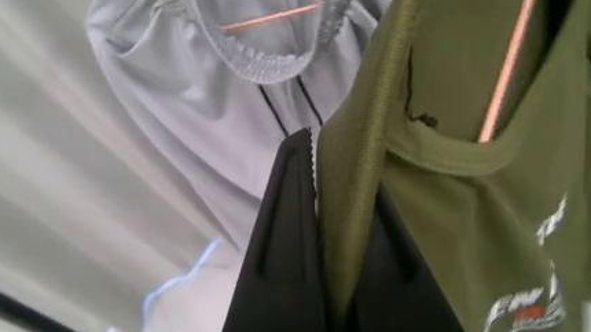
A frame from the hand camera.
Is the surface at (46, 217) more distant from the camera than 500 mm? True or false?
True.
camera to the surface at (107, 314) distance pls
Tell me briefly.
1266 mm from the camera.
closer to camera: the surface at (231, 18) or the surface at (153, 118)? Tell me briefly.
The nearer one is the surface at (231, 18).
